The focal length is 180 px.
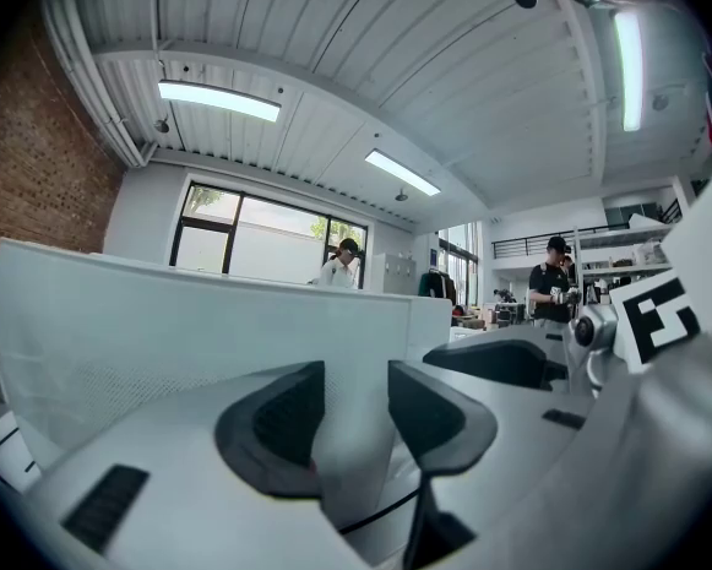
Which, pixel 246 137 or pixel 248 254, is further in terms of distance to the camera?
pixel 248 254

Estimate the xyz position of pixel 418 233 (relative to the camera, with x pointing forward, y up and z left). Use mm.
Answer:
(4045, 1182, -1447)

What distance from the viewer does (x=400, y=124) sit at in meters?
1.512

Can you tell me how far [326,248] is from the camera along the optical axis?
3368 mm

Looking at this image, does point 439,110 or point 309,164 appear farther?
point 309,164

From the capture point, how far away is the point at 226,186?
2.423 metres

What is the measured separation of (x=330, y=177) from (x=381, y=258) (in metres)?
1.687

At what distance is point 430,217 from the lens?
147.47 inches

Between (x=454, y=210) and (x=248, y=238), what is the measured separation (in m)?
3.842

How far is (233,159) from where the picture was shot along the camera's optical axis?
2189mm

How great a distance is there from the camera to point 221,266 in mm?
2506

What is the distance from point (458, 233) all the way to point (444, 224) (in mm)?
1649

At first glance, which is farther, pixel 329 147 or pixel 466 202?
pixel 466 202

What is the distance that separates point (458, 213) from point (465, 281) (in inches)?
95.67

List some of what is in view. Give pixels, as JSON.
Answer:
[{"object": "white door", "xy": [183, 329]}]

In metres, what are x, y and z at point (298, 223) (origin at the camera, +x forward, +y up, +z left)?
(3.136, 1.099, 1.040)

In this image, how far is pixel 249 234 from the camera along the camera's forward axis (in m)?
2.706

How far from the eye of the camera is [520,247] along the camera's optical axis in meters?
3.951
